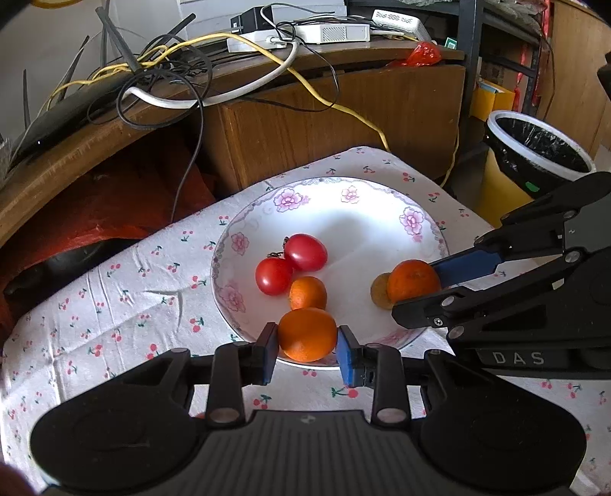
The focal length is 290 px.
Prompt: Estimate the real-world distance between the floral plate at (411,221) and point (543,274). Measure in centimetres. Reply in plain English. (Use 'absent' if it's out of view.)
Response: Around 15.8 cm, point to point.

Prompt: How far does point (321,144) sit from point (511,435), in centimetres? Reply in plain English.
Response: Somewhere around 34.0 cm.

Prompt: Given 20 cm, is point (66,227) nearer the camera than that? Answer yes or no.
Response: No.

